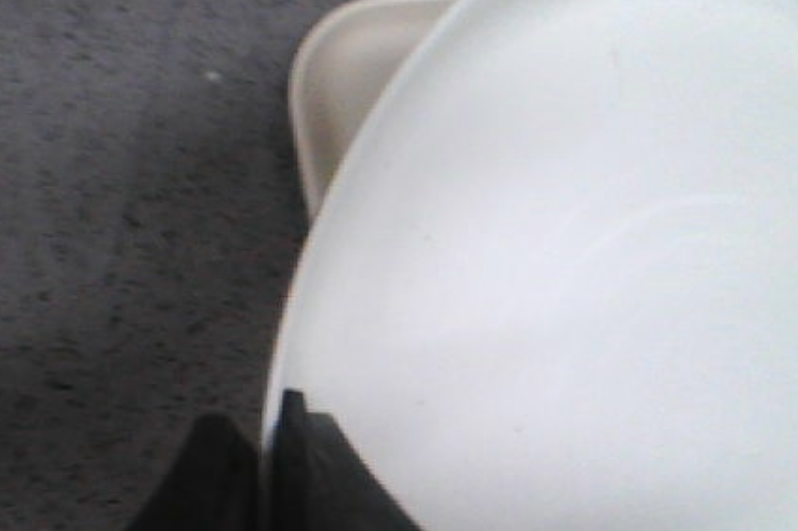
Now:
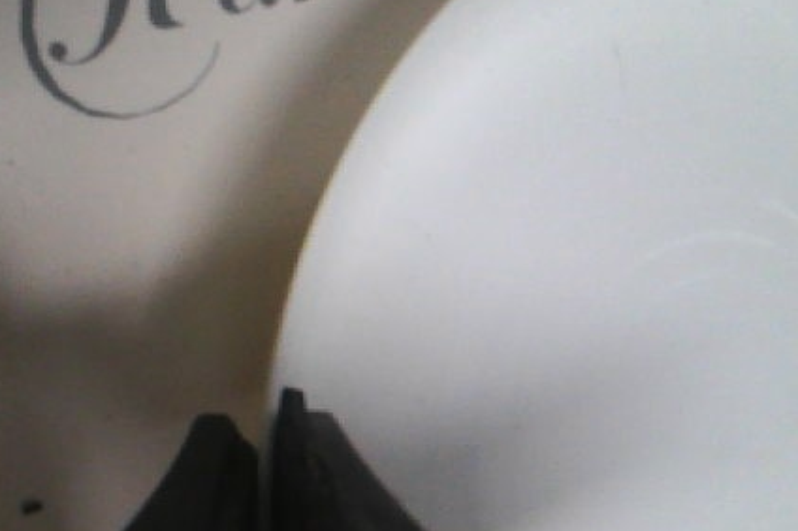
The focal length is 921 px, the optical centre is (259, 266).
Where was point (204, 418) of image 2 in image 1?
on the gripper
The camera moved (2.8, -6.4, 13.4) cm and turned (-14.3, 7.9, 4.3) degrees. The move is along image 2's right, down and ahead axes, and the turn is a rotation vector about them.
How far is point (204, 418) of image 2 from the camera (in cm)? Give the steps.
In image 1: it moves with the camera, so can't triangulate
Depth by eye ≈ 11.8 cm
